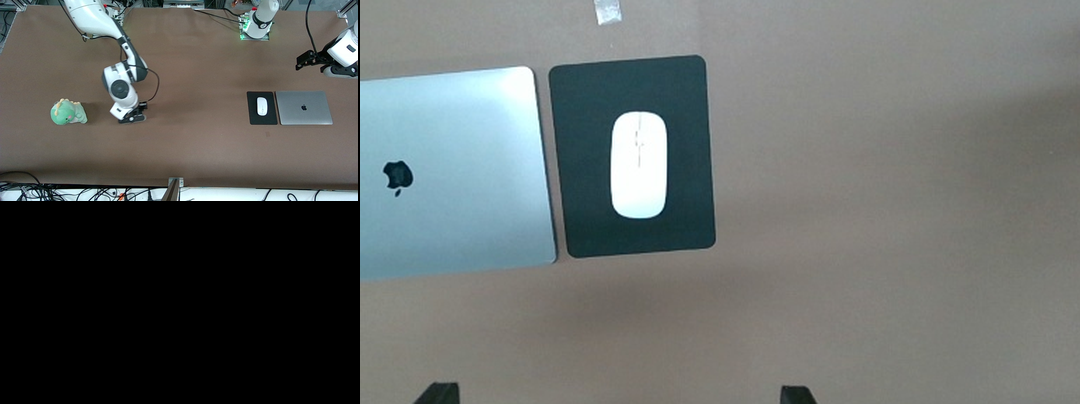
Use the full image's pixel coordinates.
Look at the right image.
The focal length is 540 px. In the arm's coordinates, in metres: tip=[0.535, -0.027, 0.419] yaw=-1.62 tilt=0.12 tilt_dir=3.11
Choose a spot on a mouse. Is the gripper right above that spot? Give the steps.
Mouse: pixel (638, 164)
Going straight down, the gripper lands at: (644, 171)
Error right in the image ≈ -0.006 m
Error up in the image ≈ 0.009 m
Image right, in the arm's axes = (cos(yaw), sin(yaw)) = (cos(-1.62), sin(-1.62)) = (-0.049, -0.999)
Image up, in the arm's axes = (-sin(yaw), cos(yaw)) = (0.999, -0.049)
Move = error right × image right + error up × image up = -0.006 × (-0.049, -0.999) + 0.009 × (0.999, -0.049) = (0.009, 0.006) m
New position = tip + move = (0.535, -0.027) + (0.009, 0.006) = (0.544, -0.021) m
Distance to move = √(0.009² + 0.006²) = 0.011 m
Lined up (within 0.02 m)? 0.011 < 0.02, so yes
